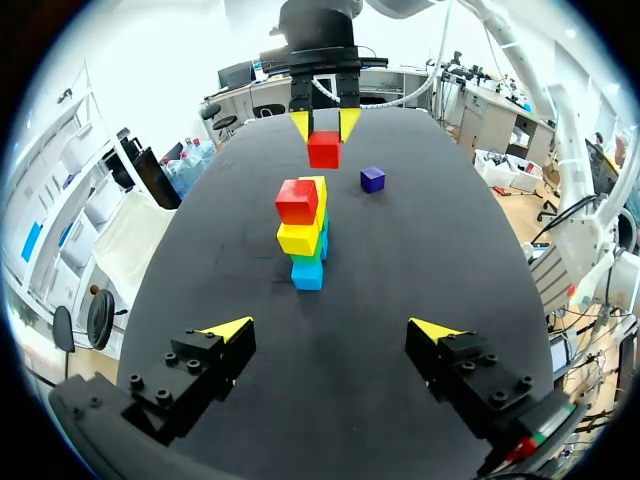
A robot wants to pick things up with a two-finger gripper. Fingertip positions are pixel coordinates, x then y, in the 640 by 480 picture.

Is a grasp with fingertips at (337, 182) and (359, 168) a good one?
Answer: No

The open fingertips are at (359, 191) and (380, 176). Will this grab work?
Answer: Yes

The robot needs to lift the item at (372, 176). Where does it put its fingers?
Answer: [[354, 190], [387, 176]]

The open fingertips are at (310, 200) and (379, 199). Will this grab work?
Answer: No

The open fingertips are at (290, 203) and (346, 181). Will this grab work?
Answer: No

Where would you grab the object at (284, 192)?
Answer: [[271, 222], [332, 198]]

